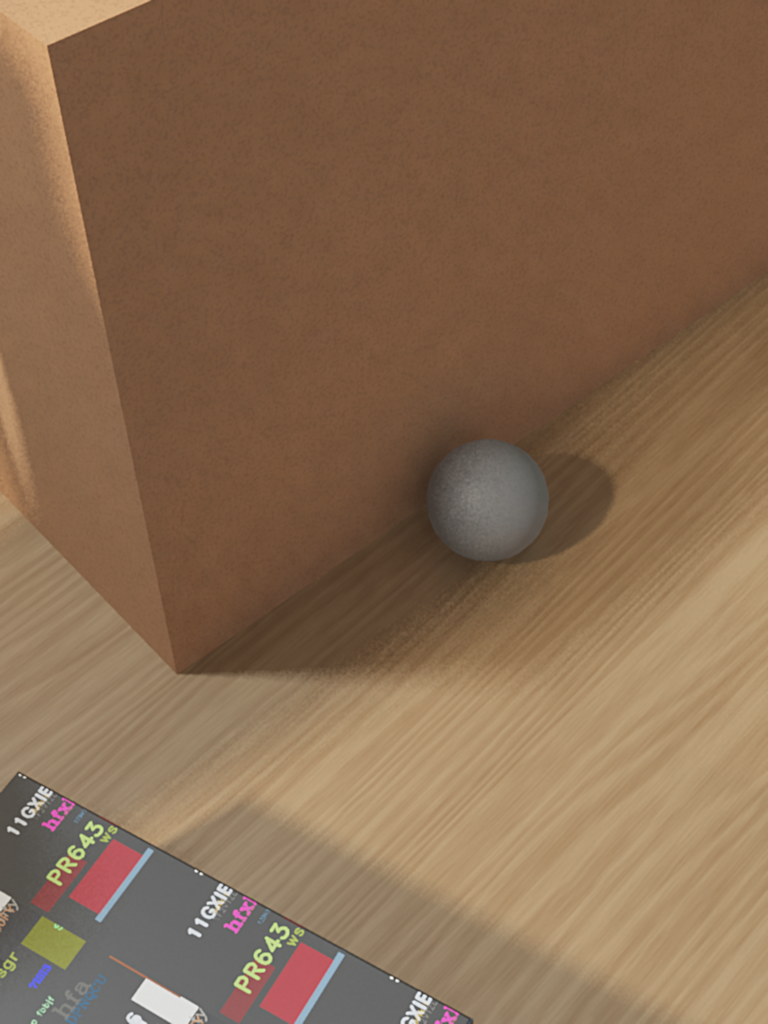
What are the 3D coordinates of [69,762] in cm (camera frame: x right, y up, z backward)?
(-9.4, -7.5, -44.4)

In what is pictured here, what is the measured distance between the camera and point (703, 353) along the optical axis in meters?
0.558

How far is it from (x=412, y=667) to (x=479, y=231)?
0.445 feet

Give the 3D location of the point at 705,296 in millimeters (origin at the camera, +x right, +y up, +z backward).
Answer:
(122, 82, -564)

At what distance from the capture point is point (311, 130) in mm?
365

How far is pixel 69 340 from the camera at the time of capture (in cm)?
38.0

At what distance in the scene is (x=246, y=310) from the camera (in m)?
0.388

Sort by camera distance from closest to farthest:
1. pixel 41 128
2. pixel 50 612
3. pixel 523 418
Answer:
pixel 41 128
pixel 50 612
pixel 523 418

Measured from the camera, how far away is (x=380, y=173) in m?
0.393

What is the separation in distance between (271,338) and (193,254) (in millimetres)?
45

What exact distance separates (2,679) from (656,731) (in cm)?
20.3

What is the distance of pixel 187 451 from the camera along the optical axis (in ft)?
1.327

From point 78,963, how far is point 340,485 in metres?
0.182

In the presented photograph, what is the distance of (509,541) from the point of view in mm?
471

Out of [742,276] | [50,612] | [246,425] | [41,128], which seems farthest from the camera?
[742,276]

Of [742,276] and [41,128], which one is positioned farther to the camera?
[742,276]

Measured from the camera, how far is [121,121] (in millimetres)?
323

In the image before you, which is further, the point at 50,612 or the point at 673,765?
the point at 50,612

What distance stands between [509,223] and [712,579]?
13.5 cm

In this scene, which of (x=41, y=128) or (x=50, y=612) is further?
(x=50, y=612)

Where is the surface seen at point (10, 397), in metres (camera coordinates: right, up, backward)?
(-0.113, 0.035, -0.448)

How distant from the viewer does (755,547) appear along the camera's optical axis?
49.5 cm

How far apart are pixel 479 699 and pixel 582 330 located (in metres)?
0.139
